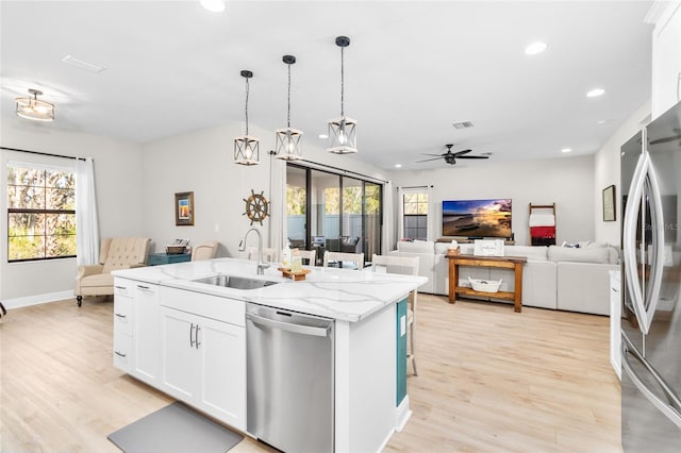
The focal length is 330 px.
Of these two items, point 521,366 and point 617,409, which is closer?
point 617,409

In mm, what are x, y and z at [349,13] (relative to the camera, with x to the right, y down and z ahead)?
(61, -1445, 2217)

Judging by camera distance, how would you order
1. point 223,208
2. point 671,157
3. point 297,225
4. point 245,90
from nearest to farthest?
point 671,157, point 245,90, point 223,208, point 297,225

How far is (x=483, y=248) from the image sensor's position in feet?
16.6

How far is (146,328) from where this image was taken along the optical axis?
7.76ft

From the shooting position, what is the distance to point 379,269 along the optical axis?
3.54 m

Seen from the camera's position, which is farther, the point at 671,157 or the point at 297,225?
the point at 297,225

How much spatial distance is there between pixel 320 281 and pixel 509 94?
3047 mm

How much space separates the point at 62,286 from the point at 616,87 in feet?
26.0

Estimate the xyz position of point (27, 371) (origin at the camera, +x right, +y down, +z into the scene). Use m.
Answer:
(-2.65, 1.23, 2.77)

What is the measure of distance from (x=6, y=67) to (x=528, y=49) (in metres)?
4.66

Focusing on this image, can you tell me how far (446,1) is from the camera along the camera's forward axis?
2.11 metres

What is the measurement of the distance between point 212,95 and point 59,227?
3.77 meters

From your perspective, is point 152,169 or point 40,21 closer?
point 40,21

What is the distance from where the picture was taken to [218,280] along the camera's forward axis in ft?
8.40

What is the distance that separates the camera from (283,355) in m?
1.69

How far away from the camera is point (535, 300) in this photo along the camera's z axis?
15.6ft

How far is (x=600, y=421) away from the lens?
2.10 m

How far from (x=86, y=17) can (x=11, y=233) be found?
415cm

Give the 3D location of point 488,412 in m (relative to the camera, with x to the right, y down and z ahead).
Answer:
(1.00, 1.25, 2.20)

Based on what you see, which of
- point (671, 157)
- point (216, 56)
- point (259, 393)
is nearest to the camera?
point (671, 157)

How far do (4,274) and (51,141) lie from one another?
6.69 feet

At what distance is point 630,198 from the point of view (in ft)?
4.98
